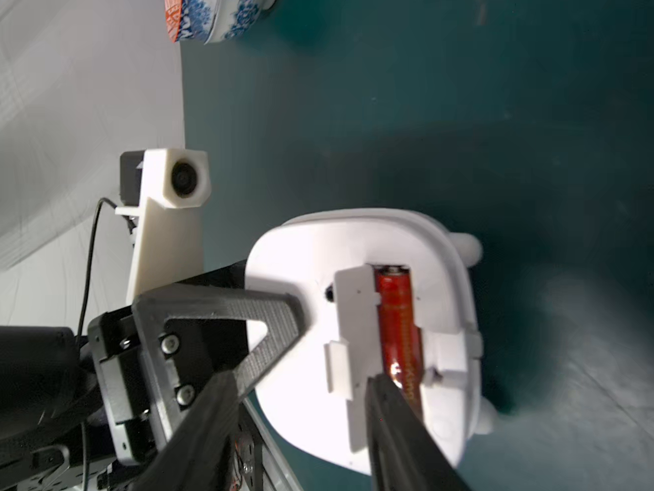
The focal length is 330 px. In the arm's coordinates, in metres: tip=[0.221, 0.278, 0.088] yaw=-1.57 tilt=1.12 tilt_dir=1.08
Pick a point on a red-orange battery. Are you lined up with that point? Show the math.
Red-orange battery: at (403, 363)
Spot straight below the gripper: (346, 386)
Offset right in the image ~ 0.006 m
Offset up in the image ~ 0.005 m
Image right, in the arm's axes = (cos(yaw), sin(yaw)) = (cos(-1.57), sin(-1.57)) = (0.001, -1.000)
Image up, in the arm's axes = (-sin(yaw), cos(yaw)) = (1.000, 0.001)
Move = offset right * image right + offset up * image up = 0.006 * (0.001, -1.000) + 0.005 * (1.000, 0.001) = (0.005, -0.006) m
Goal = tip + move = (0.221, 0.278) + (0.005, -0.006) = (0.226, 0.272) m
Distance to move = sqrt(0.005**2 + (-0.006)**2) = 0.008 m
Lined up (within 0.02 m)? 0.008 < 0.02, so yes
